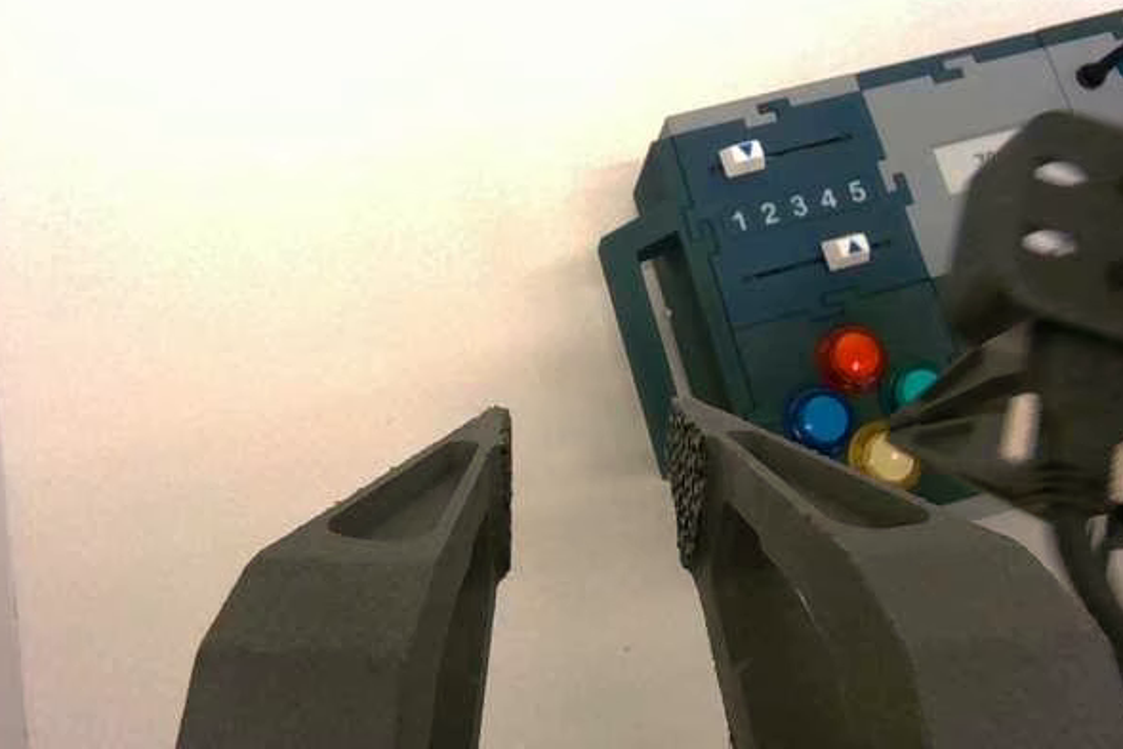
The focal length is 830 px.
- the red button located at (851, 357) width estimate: 1.1 inches.
